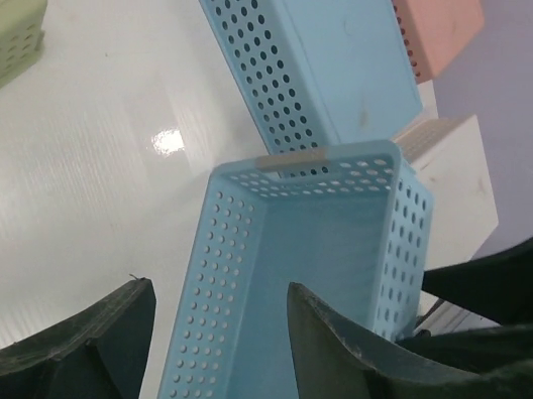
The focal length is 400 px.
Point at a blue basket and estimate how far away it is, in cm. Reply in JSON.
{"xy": [321, 68], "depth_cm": 38.3}
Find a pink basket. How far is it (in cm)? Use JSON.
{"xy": [438, 25], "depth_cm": 51.2}
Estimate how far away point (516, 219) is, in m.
0.694
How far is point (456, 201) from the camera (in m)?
0.552
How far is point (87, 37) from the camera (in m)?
0.341
